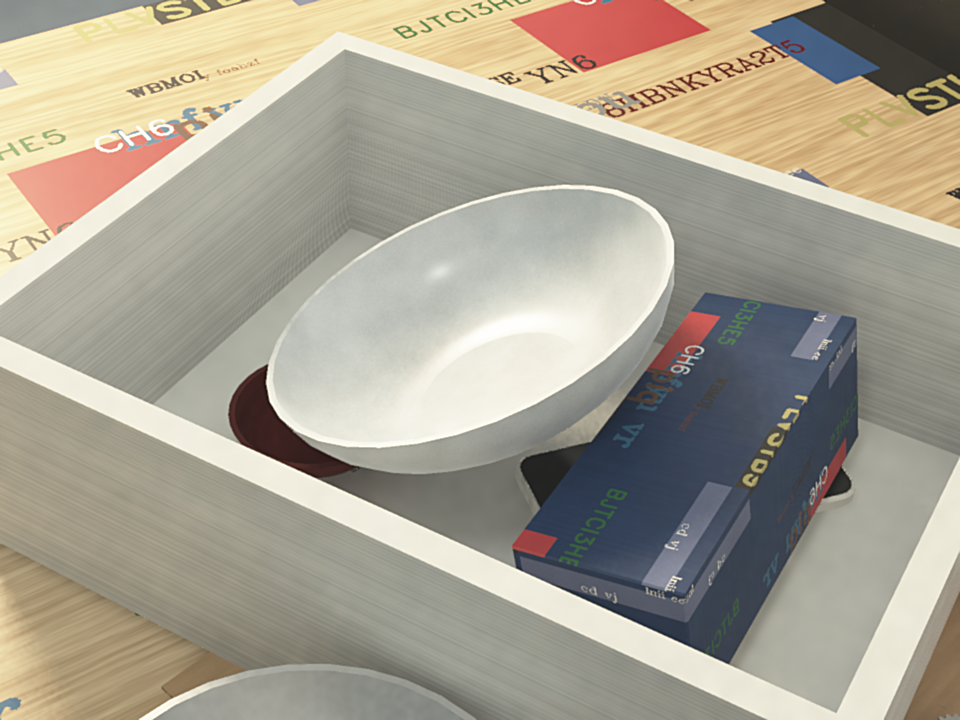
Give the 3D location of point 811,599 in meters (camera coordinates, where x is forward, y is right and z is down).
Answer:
(0.673, 0.148, 0.107)

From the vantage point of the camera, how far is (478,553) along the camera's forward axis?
0.532 m

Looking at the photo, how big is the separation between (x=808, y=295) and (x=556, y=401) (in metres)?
0.196

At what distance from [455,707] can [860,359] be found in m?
0.300

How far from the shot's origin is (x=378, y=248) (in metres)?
0.754

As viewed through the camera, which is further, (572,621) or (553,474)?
(553,474)

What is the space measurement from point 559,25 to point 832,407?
1.590 ft

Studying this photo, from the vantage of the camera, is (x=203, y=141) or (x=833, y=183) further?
(x=833, y=183)

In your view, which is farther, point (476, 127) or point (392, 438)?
point (476, 127)

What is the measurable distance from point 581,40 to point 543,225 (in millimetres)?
358

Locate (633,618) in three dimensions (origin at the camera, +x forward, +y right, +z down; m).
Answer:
(0.587, 0.060, 0.101)

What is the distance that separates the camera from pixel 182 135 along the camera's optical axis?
956mm

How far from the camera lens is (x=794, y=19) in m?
1.097

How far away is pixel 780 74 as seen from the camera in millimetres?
1036

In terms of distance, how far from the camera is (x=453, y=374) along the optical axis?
2.368 ft

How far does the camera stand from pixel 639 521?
0.601 meters

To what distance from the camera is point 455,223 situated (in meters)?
0.758
